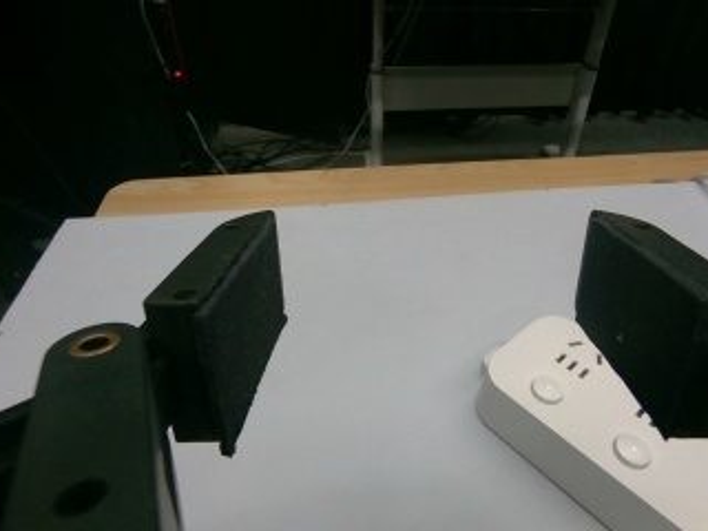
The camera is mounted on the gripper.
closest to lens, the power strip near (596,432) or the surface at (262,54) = power strip near (596,432)
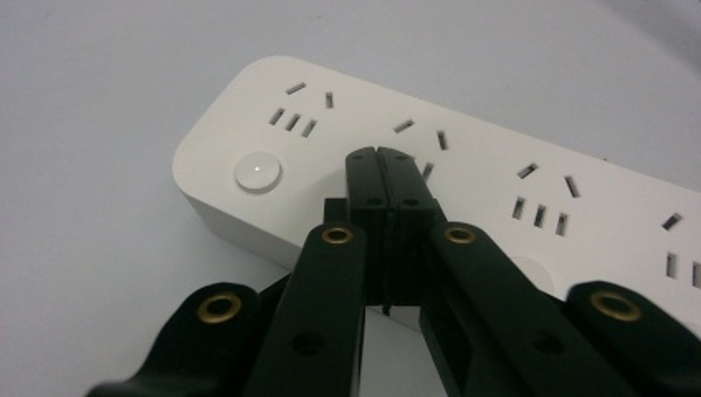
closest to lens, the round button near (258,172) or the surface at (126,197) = round button near (258,172)
